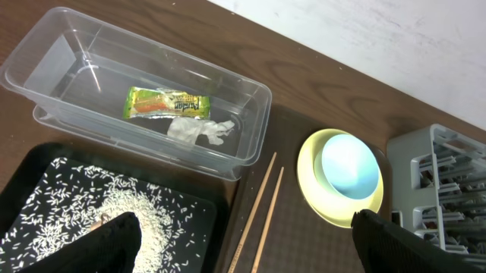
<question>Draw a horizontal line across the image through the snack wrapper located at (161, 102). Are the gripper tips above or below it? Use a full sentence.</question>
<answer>The gripper tips appear below the snack wrapper located at (161, 102) in the image.</answer>
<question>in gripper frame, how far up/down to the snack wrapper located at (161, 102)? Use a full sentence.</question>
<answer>The TCP, moving up or down in the end effector's frame to center on the snack wrapper located at (161, 102), needs to go 5.7 centimeters down.</answer>
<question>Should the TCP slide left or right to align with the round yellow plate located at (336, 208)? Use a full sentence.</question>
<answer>Horizontally, the round yellow plate located at (336, 208) is offset from the gripper to the right.</answer>
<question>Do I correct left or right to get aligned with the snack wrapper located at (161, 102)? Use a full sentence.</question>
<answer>The side of the gripper that the snack wrapper located at (161, 102) is on is the left.</answer>
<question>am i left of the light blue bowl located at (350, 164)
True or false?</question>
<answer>true</answer>
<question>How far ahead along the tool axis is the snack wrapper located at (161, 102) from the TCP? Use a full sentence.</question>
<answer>The approach depth from the fingertips to the snack wrapper located at (161, 102) is about 32.1 centimeters.</answer>
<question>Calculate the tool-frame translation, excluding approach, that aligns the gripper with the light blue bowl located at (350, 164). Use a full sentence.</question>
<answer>The alignment correction needed for the light blue bowl located at (350, 164) in the end effector's frame is 20.5 centimeters right and 18.6 centimeters down.</answer>
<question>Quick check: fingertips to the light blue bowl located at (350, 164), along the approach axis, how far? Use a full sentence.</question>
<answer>The approach-axis offset between the TCP and the light blue bowl located at (350, 164) is 33.5 centimeters.</answer>
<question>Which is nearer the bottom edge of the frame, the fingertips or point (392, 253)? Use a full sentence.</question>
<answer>Point (392, 253) is nearer the bottom of the frame than the fingertips.</answer>
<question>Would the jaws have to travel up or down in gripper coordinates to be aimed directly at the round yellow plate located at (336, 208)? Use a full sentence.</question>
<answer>In the tool frame, the vertical direction toward the round yellow plate located at (336, 208) is down.</answer>
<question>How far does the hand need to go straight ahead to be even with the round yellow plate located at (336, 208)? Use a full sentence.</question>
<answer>Counting only the direction the gripper points, the round yellow plate located at (336, 208) is ahead of the jaw tips by 27.6 centimeters.</answer>
